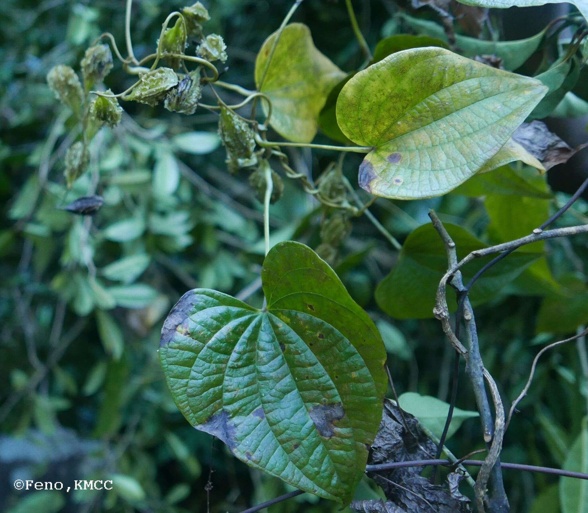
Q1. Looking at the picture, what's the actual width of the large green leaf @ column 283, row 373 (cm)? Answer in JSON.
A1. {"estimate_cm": 9}

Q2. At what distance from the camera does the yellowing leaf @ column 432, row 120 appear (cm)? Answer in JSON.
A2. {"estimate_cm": 26}

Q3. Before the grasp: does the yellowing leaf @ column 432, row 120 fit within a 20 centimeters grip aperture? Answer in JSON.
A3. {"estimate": true}

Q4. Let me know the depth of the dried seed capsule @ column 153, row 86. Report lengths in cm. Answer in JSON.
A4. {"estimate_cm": 26}

